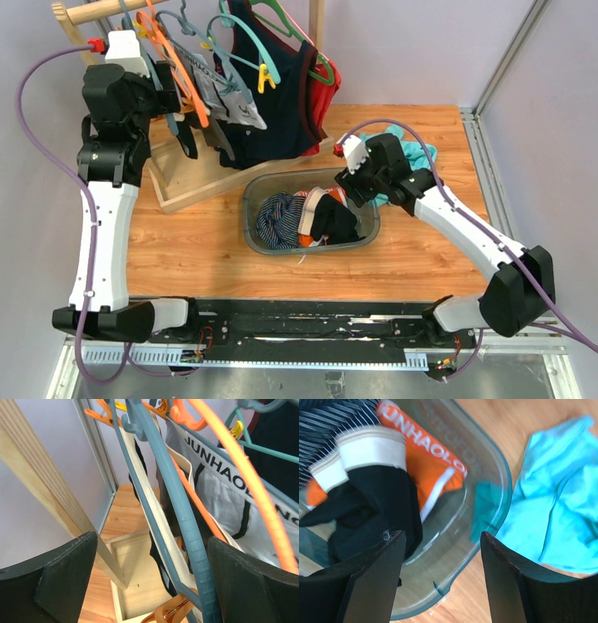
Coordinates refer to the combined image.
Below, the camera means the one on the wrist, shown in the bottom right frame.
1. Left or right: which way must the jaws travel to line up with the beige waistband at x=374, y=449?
It's left for the beige waistband at x=374, y=449.
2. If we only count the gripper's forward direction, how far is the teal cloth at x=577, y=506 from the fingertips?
Close to 12cm.
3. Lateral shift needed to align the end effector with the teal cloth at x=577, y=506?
It comes to 20cm to the right.
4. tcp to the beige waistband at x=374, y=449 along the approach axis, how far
8cm forward.
